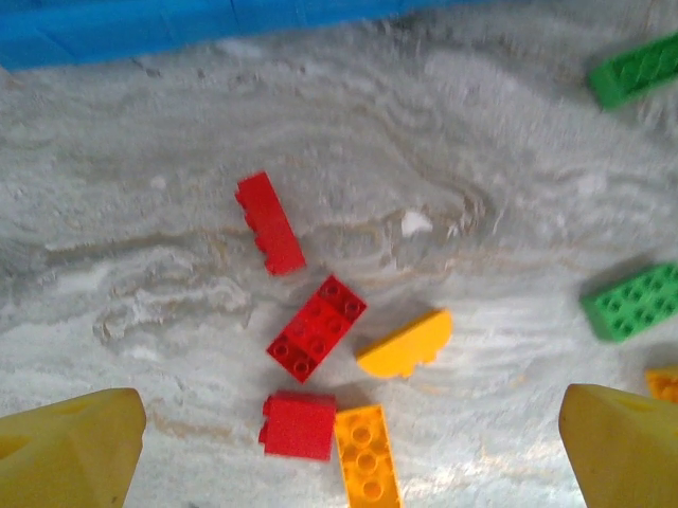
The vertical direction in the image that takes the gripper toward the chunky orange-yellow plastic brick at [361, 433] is down.
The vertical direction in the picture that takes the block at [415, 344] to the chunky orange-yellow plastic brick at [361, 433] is down.
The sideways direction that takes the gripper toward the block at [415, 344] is right.
